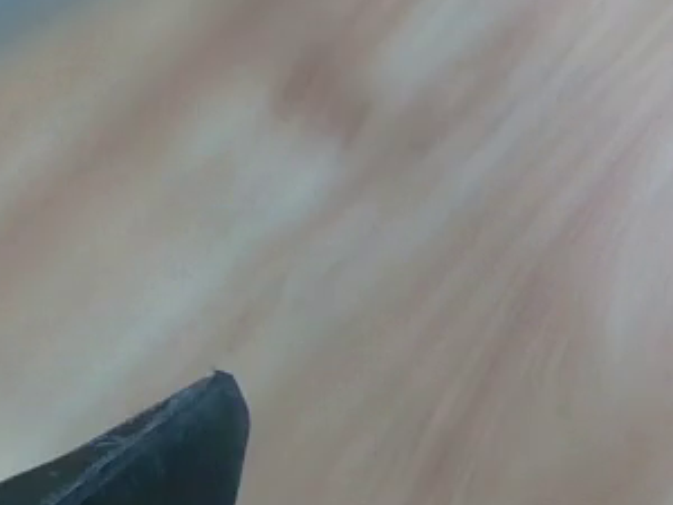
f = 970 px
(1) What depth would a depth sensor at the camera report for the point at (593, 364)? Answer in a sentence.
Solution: The camera sees the point at (593, 364) at a depth of 265 mm.
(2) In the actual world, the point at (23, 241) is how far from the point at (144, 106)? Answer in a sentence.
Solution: Measured in 3D, the distance from the point at (23, 241) to the point at (144, 106) is 48 mm.
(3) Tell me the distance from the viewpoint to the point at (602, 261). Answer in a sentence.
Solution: Along the camera's viewing axis, the point at (602, 261) is 266 mm out.
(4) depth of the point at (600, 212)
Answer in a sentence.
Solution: Relative to the camera, the point at (600, 212) sits at a depth of 267 mm.
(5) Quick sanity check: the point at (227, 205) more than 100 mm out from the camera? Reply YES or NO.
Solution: YES
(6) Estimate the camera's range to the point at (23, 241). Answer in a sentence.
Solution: The z-distance from the camera to the point at (23, 241) is 278 mm.
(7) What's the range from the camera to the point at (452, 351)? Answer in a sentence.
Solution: The point at (452, 351) sits 268 mm from the camera.
